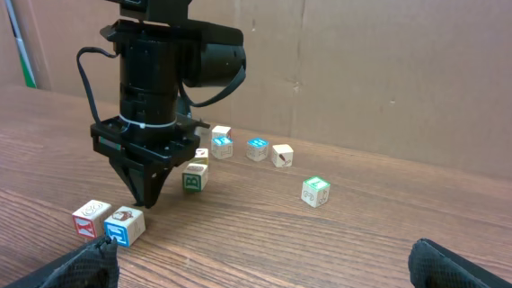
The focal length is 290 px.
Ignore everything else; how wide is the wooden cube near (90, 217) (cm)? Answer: 3.4 centimetres
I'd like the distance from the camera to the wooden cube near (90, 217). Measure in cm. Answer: 33.0 centimetres
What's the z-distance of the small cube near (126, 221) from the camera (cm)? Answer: 32.9 centimetres
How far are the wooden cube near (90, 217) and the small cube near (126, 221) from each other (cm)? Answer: 4.2 centimetres
